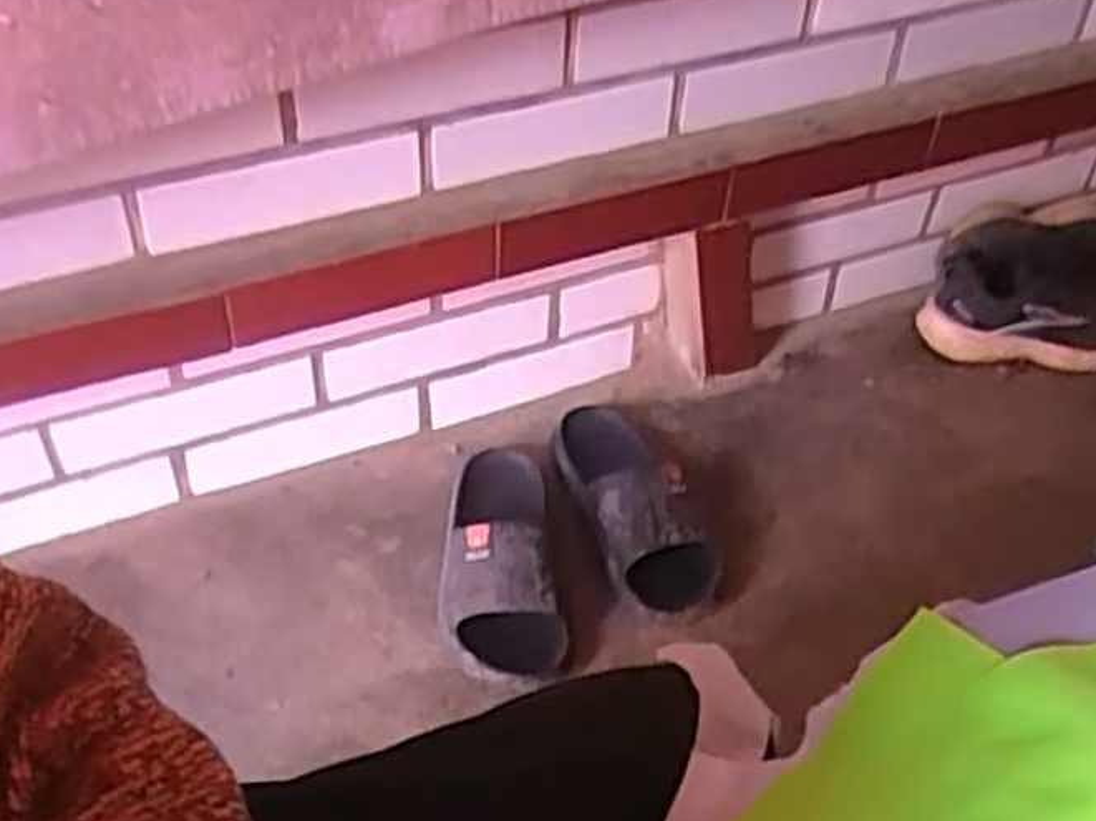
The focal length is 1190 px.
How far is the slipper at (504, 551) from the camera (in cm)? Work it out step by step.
Edges: (480, 451), (515, 681)
Physical size across the line of sight ≈ 20.7 cm
Apparent size = √((515 - 480)² + (681 - 451)²) = 233 px
Depth = focal length × physical size / apparent size = 1190 × 20.7 / 233 = 105.7 cm
